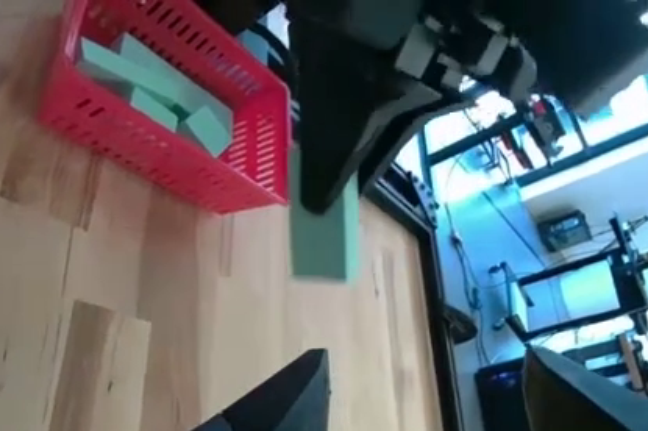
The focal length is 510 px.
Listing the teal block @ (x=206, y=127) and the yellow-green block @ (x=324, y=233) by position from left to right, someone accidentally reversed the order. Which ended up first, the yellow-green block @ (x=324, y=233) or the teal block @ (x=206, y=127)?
The yellow-green block
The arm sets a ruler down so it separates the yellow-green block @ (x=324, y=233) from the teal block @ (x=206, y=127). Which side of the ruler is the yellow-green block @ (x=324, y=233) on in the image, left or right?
Right
